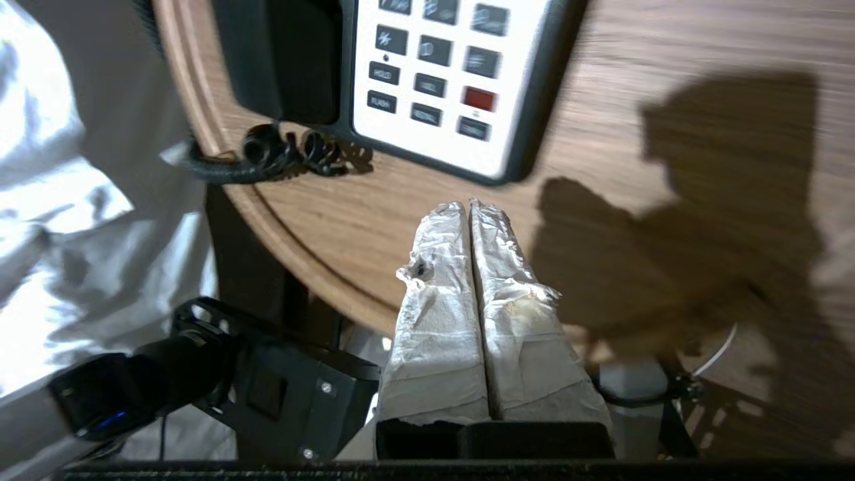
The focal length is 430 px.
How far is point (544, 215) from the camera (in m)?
0.19
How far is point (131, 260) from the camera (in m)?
0.61
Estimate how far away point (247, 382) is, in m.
0.52
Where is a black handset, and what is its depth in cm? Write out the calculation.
Pixel: (419, 77)
Edges: (234, 92), (557, 92)
Span in the image = 557 - 234 = 323 px
Physical span: about 13.3 cm
Depth = focal length * physical span / span in the image = 430 * 13.3 / 323 = 17.7 cm
